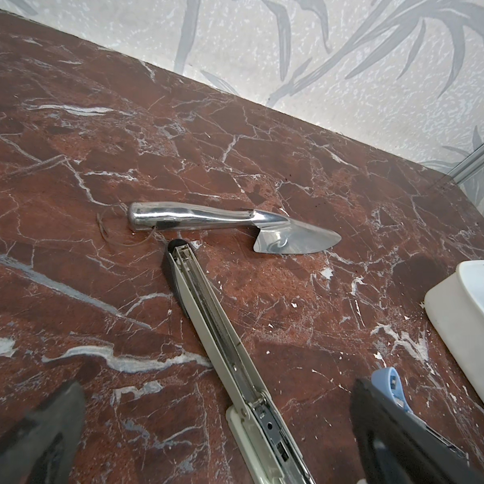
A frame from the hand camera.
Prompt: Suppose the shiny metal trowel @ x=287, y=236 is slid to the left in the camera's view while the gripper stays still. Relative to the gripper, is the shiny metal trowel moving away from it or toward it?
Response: toward it

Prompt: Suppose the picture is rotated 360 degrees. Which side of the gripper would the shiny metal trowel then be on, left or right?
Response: right

